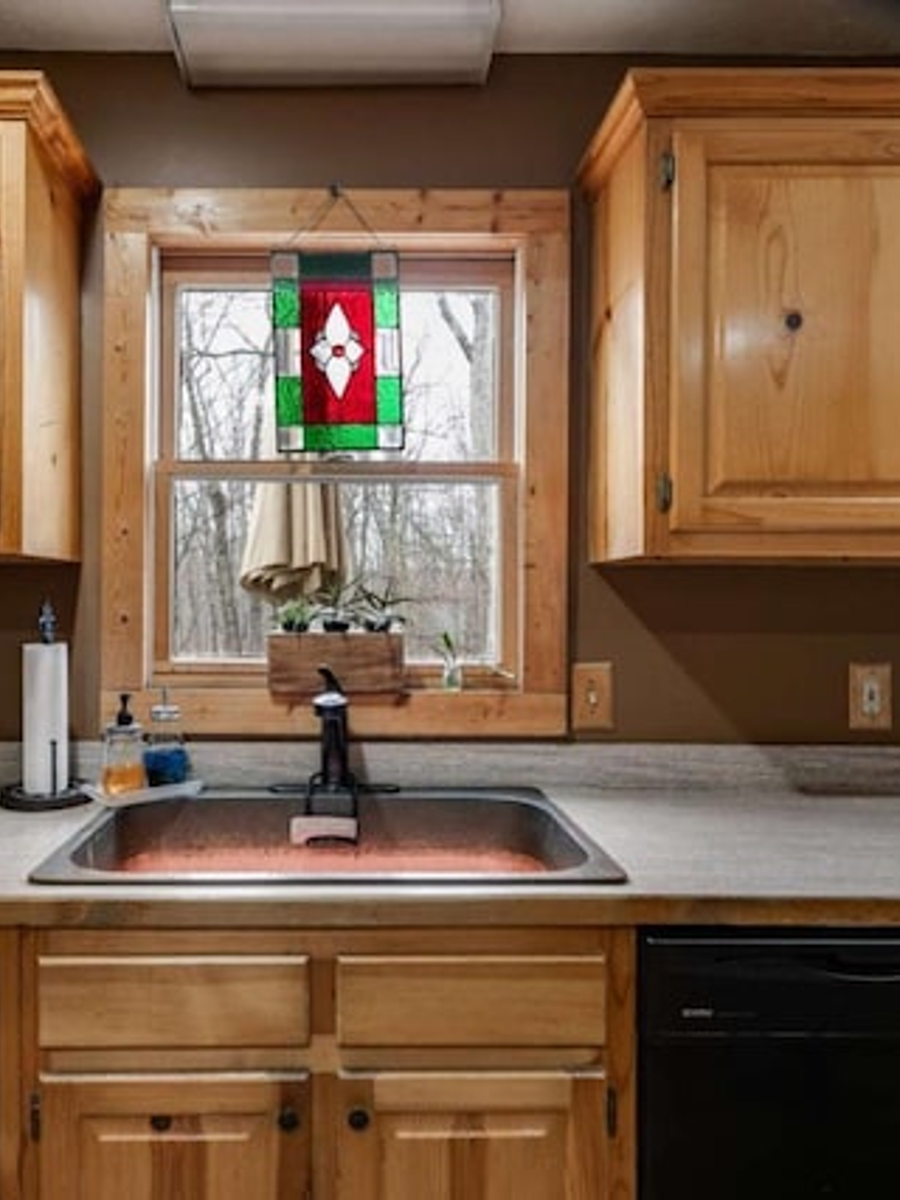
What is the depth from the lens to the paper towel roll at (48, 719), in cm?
187.8
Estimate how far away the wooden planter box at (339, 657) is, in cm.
206.4
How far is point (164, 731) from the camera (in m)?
2.02
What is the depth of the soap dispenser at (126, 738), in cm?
194.7
